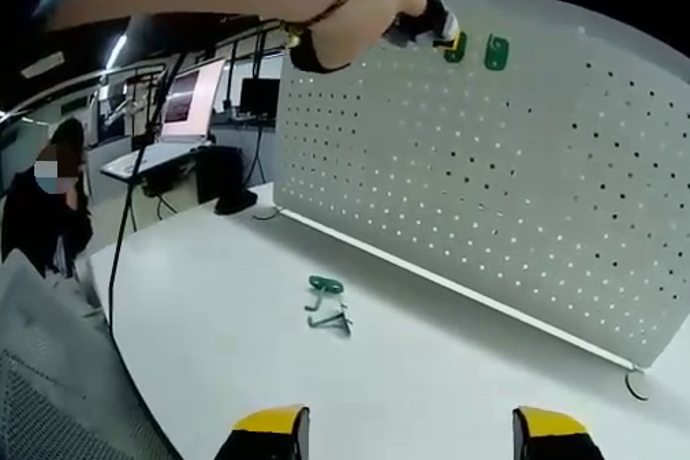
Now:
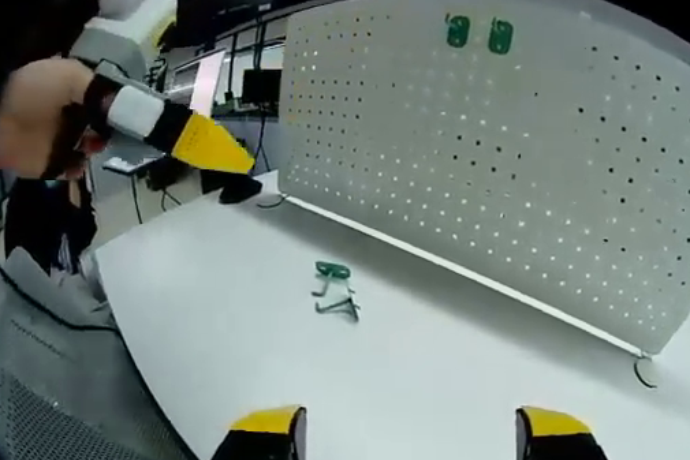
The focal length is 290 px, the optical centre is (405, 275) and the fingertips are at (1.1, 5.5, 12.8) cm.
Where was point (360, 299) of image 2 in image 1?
[352, 314]
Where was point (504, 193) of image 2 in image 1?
[497, 209]
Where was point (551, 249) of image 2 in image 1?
[542, 265]
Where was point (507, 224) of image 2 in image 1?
[499, 240]
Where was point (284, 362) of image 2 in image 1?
[277, 374]
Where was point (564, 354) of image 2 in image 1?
[555, 368]
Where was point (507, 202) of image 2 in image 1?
[499, 219]
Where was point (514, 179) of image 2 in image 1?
[506, 195]
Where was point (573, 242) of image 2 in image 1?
[564, 258]
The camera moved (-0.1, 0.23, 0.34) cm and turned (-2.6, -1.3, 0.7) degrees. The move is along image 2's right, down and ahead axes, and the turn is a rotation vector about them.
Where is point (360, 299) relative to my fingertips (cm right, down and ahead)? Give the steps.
Match in image 1: (352, 314)
Lens distortion: small
Corrected for the turn = (352, 314) rotated by (2.6, 1.3, -0.7) degrees = (359, 301)
Parallax in y = 301 - 299 = 2 px, too small to triangulate
Estimated depth ≈ 32.7 cm
Right of the camera ≈ -5.2 cm
Down from the camera ≈ 2.8 cm
Offset = (right, down, depth) - fingertips = (-5.2, 2.8, 32.7) - (1.1, 5.5, 12.8) = (-6.3, -2.7, 19.9) cm
If I closed now, would that point be between the fingertips? no
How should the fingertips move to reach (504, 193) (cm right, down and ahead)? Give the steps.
Match in image 1: (497, 209)
Lens distortion: small
Corrected for the turn = (497, 209) rotated by (2.6, 1.3, -0.7) degrees = (505, 193)
Parallax in x = 505 - 504 = 1 px, too small to triangulate
Estimated depth ≈ 31.7 cm
Right of the camera ≈ 11.7 cm
Down from the camera ≈ -9.7 cm
Offset = (right, down, depth) - fingertips = (11.7, -9.7, 31.7) - (1.1, 5.5, 12.8) = (10.6, -15.2, 18.9) cm
If I closed now, would that point be between the fingertips? no
